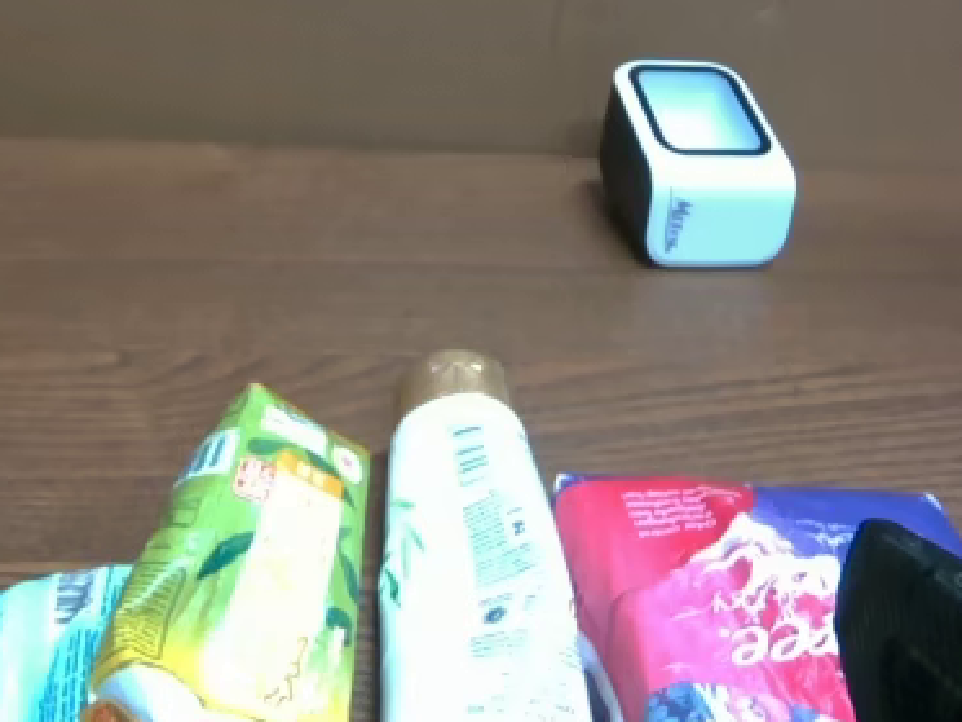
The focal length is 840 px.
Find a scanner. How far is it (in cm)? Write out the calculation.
Location: (699, 164)
Edge pixels: (598, 164), (792, 164)
Size in the image = 792 - 598 = 194 px
Real size: about 11.5 cm
Depth = focal length * real size / size in the image = 840 * 11.5 / 194 = 49.8 cm
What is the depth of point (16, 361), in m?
0.387
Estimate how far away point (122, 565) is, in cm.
26.9
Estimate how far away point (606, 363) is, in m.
0.415
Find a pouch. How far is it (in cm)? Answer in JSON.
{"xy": [257, 578], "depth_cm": 24.0}
